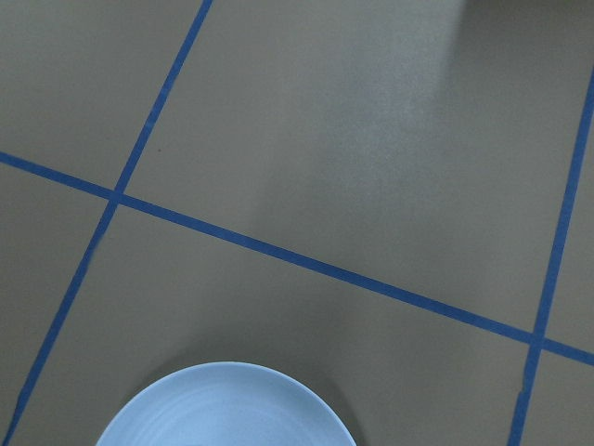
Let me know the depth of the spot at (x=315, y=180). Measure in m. Roughly 0.408 meters.
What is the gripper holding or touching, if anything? Nothing that can be seen
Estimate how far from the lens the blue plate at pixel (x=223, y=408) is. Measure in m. Roughly 0.361 meters.
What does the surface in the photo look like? Plain grey with blue lines
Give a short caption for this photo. Pale round dish at the picture's edge
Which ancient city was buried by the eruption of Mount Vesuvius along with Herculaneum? Pompeii
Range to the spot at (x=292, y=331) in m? Roughly 0.379 meters.
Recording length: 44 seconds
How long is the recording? The recording is 44 seconds long.
